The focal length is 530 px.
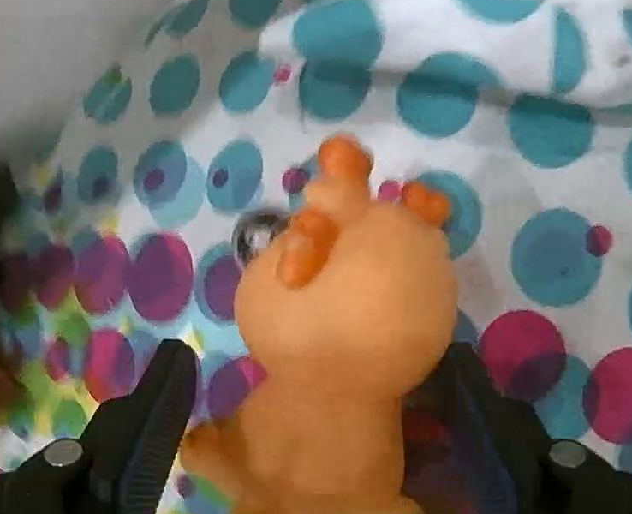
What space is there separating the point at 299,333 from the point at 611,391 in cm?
7.8

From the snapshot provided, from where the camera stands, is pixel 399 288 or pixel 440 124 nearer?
pixel 399 288

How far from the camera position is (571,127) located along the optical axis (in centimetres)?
12.6

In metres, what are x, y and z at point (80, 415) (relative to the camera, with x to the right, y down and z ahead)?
(-0.088, 0.062, 0.180)

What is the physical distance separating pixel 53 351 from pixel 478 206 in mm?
167

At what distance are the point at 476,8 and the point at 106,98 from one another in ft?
0.51

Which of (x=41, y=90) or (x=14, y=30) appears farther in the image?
(x=41, y=90)

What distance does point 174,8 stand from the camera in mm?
192

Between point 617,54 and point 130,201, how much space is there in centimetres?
16.3

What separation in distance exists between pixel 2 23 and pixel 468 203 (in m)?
0.18

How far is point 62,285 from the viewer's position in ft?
0.64

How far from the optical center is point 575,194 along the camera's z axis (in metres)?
0.12

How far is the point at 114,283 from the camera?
18.2 cm

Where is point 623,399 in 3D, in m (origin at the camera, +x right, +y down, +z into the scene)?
(0.075, 0.037, 0.110)

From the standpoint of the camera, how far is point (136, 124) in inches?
7.48

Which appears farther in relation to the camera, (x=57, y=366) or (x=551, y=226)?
(x=57, y=366)

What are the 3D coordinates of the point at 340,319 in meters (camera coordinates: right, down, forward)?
(0.005, 0.013, 0.104)

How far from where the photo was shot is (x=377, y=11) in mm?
114

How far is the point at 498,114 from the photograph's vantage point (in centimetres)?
13.5

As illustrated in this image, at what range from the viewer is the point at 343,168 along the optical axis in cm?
11.7

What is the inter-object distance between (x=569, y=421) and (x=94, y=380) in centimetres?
15.7

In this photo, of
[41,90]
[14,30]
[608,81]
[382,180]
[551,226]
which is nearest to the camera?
[608,81]

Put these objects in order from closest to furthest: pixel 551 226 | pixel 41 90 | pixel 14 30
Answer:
1. pixel 551 226
2. pixel 14 30
3. pixel 41 90
